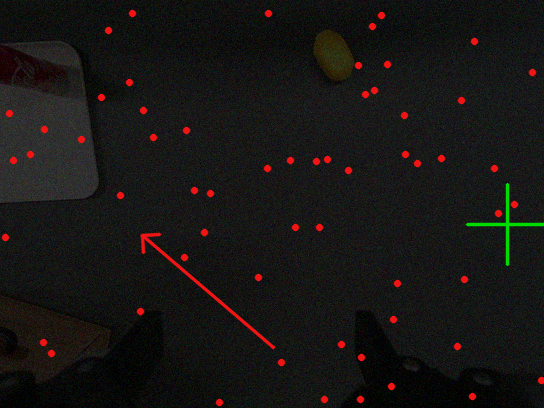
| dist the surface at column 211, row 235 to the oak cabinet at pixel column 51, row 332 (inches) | 13.1 |
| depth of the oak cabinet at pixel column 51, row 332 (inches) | 23.0 |
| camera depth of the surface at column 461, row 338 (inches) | 26.0 |
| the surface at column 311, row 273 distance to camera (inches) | 24.9 |
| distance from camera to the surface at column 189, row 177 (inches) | 23.5 |
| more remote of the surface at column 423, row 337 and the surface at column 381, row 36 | surface at column 423, row 337 |
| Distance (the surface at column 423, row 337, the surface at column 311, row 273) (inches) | 10.6 |
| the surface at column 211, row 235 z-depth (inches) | 24.3 |
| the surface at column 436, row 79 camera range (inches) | 22.3 |
